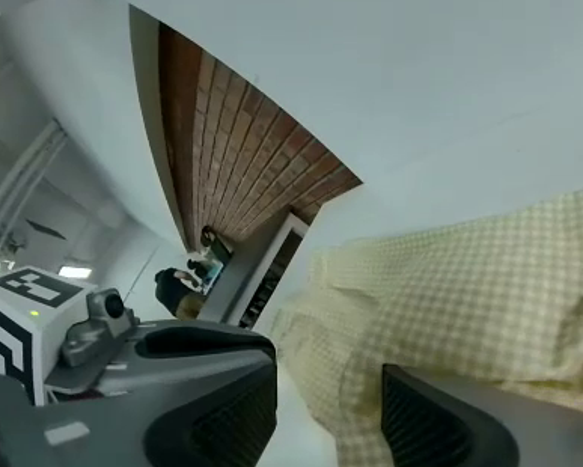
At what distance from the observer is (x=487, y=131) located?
20.4 centimetres

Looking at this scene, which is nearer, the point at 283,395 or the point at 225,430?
the point at 225,430

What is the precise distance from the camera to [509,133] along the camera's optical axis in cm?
17.1

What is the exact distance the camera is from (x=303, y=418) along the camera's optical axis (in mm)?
194

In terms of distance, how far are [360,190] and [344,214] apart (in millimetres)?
60

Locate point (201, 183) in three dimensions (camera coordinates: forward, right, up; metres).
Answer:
(1.415, -0.572, 0.319)

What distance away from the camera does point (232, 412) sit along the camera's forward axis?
0.200 ft

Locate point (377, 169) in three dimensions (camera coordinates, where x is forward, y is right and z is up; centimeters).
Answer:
(37.0, 14.6, 11.4)

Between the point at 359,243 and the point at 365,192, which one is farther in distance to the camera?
the point at 365,192

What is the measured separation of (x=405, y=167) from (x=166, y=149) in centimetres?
123.9

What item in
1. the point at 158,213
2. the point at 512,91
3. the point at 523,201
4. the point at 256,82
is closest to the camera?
the point at 523,201

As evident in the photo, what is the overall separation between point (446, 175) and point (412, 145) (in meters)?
0.09

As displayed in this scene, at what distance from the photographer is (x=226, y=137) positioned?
88.0cm

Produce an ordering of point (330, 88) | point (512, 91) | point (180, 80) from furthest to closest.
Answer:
1. point (180, 80)
2. point (330, 88)
3. point (512, 91)

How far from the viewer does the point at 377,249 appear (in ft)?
0.82

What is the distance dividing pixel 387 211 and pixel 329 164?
0.48 metres

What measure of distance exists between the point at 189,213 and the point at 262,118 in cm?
179.0

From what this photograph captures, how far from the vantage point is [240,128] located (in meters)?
0.79

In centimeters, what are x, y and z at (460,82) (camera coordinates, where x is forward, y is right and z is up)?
(18.4, 17.6, 17.4)

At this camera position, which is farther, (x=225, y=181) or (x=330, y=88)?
(x=225, y=181)

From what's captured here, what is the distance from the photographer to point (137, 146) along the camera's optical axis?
3.336 ft

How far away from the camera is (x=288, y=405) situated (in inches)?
8.85

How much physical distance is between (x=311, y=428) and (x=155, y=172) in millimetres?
1407
